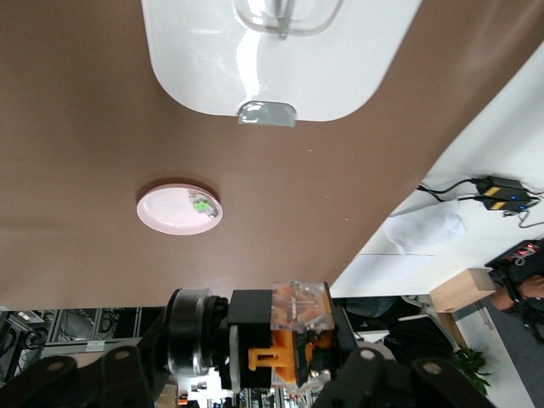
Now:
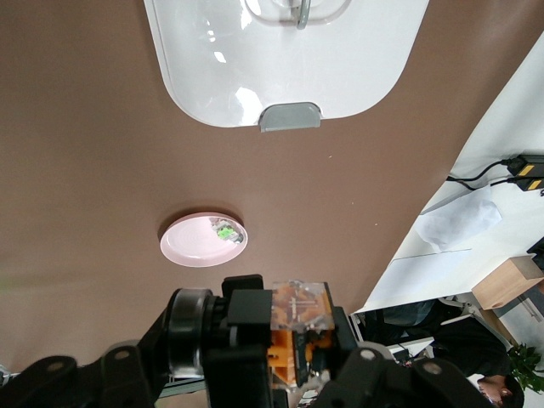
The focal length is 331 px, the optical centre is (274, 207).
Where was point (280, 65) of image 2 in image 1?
[262, 66]
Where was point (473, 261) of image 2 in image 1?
[433, 266]
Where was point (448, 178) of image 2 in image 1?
[419, 187]
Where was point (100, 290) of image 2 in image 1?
[74, 242]
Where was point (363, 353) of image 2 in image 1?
on the gripper
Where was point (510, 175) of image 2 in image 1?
[477, 193]
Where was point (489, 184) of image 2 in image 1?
[456, 199]
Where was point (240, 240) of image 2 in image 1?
[215, 215]
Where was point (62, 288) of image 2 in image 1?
[36, 235]
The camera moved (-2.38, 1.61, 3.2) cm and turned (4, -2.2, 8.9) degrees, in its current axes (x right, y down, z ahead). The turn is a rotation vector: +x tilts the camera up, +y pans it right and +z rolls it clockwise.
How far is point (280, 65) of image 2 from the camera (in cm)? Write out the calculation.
Same point in image 1: (262, 66)
Lens distortion: small
With the camera's turn undone = (262, 66) rotated by (-4, 2.2, -8.9) degrees = (256, 95)
Parallax in y = 95 - 65 = 30 px
Pixels from centre = 95 - 207 = -112 px
Depth = (focal length * move down - pixels from centre * move ahead) / parallax = (331 * 1.61 - (-112) * 3.2) / 30 = (532.91 - (-358.4)) / 30 = 891.31 / 30 = 29.7 cm
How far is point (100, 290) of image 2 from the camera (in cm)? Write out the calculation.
Same point in image 1: (74, 242)
Lens distortion: small
With the camera's turn undone = (74, 242) rotated by (-4, 2.2, -8.9) degrees = (98, 294)
Parallax in y = 294 - 290 = 4 px, too small to triangulate
Depth by eye ~ 77.2 cm
